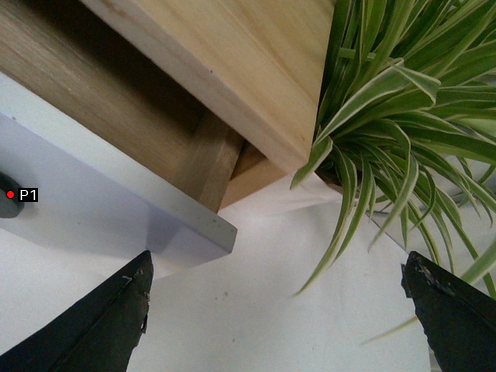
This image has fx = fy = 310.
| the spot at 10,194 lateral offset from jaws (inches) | 3.3 to the left |
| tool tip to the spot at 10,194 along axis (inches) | 0.3 |
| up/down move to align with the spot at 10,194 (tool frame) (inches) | 0.8 up |
